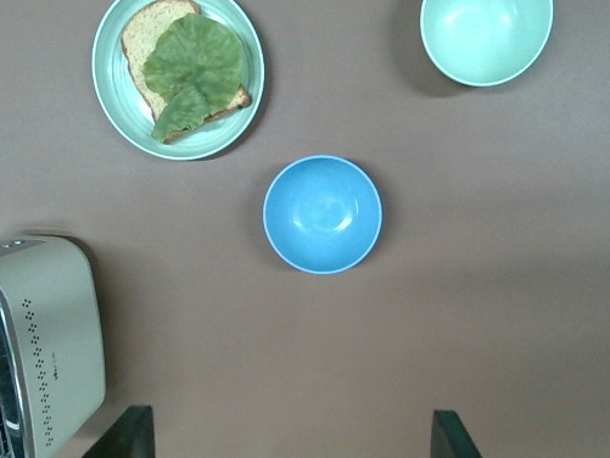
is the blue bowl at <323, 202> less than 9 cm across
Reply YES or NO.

NO.

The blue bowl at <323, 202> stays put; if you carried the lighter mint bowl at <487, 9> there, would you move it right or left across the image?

Left.

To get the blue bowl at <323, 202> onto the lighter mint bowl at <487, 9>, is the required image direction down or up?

Up.

